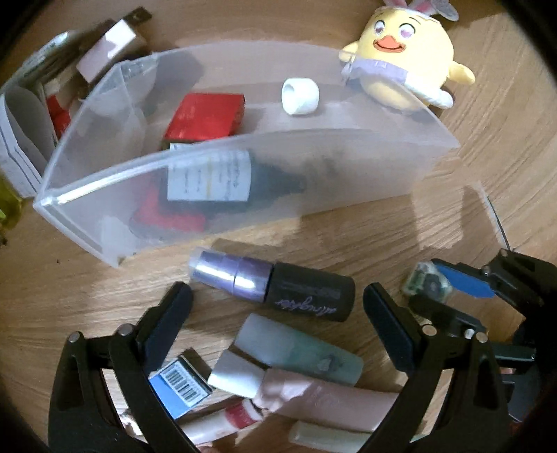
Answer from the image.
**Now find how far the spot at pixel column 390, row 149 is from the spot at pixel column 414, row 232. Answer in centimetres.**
Measured in 3D, the distance from the spot at pixel column 414, row 232 to the spot at pixel column 390, row 149 is 9.3 centimetres.

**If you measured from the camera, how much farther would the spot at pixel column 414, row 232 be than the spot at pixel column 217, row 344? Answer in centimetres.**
The distance from the camera to the spot at pixel column 414, row 232 minus the distance to the spot at pixel column 217, row 344 comes out to 5.4 centimetres.

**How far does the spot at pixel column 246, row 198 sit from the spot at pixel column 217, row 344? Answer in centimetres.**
Straight-line distance, the spot at pixel column 217, row 344 to the spot at pixel column 246, row 198: 8.3 centimetres.

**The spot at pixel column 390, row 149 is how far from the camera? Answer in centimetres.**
The spot at pixel column 390, row 149 lies at roughly 10.0 centimetres from the camera.

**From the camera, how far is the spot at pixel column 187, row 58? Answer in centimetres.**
The camera is separated from the spot at pixel column 187, row 58 by 13.7 centimetres.

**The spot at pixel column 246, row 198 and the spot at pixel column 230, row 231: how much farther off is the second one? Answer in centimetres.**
Taking the spot at pixel column 246, row 198 as the reference, the spot at pixel column 230, row 231 is farther away by 2.9 centimetres.

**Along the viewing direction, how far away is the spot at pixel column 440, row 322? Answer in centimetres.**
The distance between the camera and the spot at pixel column 440, row 322 comes out to 9.3 centimetres.

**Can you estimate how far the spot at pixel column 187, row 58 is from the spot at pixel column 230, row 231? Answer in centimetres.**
The spot at pixel column 230, row 231 and the spot at pixel column 187, row 58 sit about 16.4 centimetres from each other.

